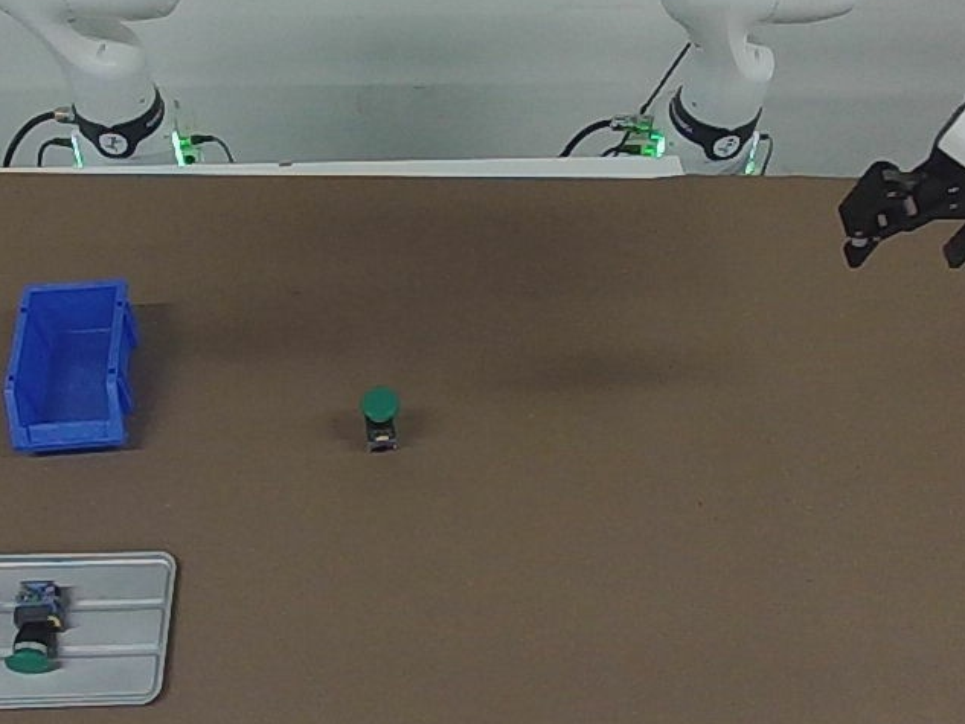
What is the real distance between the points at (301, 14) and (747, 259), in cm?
99.7
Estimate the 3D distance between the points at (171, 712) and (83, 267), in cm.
55.5
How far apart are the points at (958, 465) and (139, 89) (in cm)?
108.3
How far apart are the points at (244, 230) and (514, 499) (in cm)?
49.0
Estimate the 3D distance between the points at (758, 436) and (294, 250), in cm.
58.6
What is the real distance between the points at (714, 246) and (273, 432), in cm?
59.4
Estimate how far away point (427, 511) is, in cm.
96.5
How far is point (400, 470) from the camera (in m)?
0.992
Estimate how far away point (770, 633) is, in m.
0.895
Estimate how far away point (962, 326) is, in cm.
111.5
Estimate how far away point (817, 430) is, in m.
1.023
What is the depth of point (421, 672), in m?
0.870
